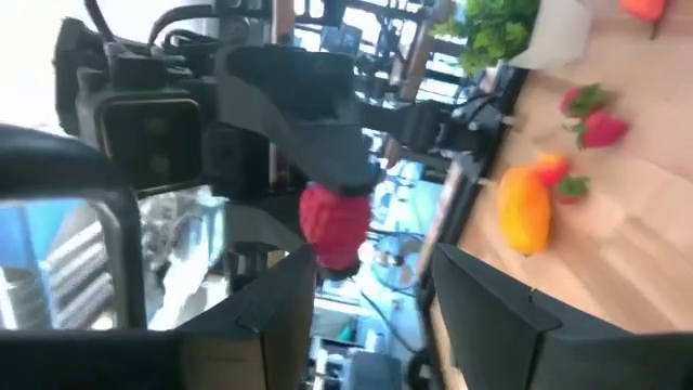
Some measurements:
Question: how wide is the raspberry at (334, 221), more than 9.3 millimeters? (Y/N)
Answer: Y

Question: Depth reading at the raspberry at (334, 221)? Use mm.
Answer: The camera is 102 millimeters from the raspberry at (334, 221).

